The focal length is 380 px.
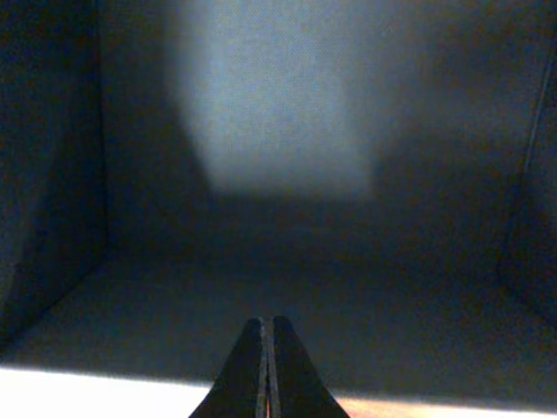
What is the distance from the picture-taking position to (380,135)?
0.522ft

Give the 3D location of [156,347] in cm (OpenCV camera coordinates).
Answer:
(-3.8, 4.3, 11.5)

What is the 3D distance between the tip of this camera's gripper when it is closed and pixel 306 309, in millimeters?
49

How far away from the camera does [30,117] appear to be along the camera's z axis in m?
0.111

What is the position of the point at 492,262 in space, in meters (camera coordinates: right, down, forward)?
(0.097, 0.024, 0.174)

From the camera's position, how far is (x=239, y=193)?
16.5 centimetres

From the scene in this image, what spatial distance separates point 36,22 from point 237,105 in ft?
0.242

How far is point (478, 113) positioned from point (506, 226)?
0.171ft

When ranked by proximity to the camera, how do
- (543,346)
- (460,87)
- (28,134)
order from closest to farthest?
(28,134), (543,346), (460,87)

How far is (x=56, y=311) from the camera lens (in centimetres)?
12.5

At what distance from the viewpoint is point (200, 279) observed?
15.4cm

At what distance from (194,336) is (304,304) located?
0.143 feet

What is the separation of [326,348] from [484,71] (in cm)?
12.4

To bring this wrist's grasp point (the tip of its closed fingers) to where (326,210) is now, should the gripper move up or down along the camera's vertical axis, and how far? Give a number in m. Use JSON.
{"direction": "up", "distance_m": 0.034}

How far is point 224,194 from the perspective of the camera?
16.5 centimetres

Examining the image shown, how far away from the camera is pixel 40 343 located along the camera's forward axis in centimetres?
11.1

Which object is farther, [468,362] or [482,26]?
[482,26]

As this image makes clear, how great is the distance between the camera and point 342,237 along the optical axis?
0.171 meters

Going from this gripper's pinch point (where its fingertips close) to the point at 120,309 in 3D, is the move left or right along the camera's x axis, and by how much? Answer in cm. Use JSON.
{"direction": "left", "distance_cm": 5.2}

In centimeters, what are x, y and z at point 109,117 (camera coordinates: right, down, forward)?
(-7.2, -3.9, 15.6)

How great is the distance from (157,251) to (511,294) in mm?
156

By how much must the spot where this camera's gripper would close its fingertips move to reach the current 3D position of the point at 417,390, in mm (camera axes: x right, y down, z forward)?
(44, 18, 15)

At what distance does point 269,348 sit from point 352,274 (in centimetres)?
9.6

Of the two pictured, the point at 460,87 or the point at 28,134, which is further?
the point at 460,87

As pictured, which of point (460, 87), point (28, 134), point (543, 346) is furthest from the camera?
point (460, 87)

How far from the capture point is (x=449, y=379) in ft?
0.379

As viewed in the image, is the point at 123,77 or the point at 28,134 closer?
the point at 28,134
